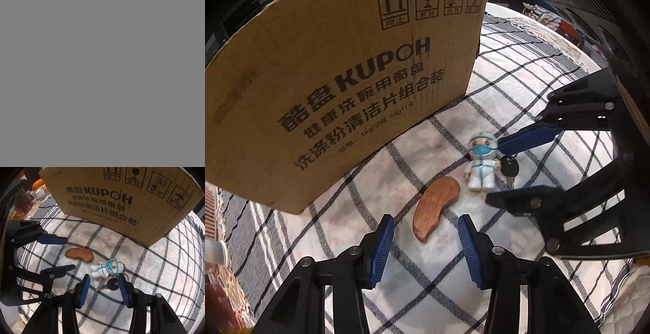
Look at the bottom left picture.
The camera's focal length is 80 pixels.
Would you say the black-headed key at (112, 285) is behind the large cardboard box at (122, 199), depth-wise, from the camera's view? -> Yes
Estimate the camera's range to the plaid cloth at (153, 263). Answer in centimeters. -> 13.4cm
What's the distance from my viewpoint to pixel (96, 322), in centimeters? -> 11.1cm
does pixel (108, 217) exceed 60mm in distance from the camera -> Yes
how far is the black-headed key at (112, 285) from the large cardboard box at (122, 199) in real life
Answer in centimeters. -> 12.7cm
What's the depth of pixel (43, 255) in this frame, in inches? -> 6.0in
